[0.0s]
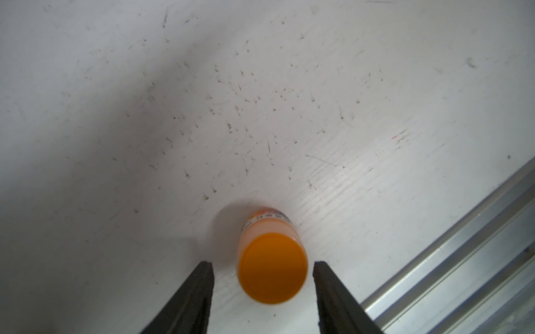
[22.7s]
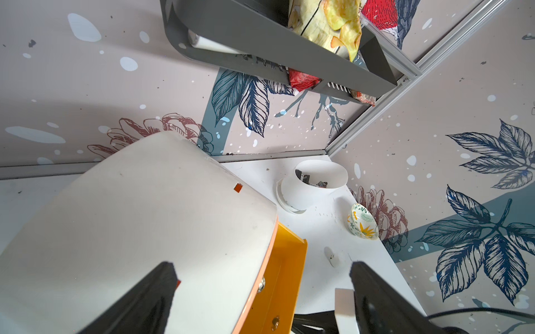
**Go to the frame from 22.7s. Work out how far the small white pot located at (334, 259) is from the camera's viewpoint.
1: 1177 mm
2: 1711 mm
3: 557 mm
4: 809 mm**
3: 557 mm

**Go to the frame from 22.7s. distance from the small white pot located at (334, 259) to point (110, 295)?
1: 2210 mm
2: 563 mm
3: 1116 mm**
2: 563 mm

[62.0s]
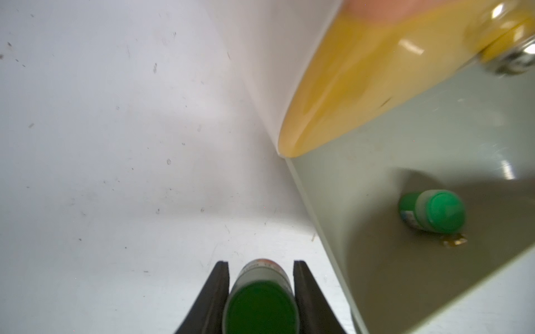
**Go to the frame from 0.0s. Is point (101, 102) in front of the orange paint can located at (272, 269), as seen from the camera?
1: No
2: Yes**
1: No

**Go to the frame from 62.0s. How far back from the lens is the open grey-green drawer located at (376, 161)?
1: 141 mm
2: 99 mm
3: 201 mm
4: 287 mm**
3: 201 mm

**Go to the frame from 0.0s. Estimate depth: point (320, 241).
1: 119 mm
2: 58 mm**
1: 119 mm

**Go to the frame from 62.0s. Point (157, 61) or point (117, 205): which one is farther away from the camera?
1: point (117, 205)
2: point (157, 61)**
2: point (157, 61)

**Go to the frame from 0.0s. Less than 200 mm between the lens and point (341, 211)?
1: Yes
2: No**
1: Yes

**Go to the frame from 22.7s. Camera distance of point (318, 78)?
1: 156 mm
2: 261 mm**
2: 261 mm

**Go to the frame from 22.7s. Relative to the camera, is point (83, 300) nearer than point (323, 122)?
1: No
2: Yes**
2: Yes

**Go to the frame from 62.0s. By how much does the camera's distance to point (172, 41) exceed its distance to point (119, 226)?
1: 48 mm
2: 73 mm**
1: 48 mm

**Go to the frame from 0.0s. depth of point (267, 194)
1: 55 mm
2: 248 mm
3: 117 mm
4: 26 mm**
3: 117 mm

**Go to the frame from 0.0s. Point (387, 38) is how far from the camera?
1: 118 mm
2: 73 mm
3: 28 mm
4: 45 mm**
1: 118 mm

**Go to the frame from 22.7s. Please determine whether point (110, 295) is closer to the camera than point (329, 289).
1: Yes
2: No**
1: Yes

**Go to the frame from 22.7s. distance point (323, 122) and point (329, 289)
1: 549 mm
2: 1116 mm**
1: 549 mm

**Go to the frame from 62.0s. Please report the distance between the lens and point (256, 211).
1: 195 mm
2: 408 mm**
1: 195 mm

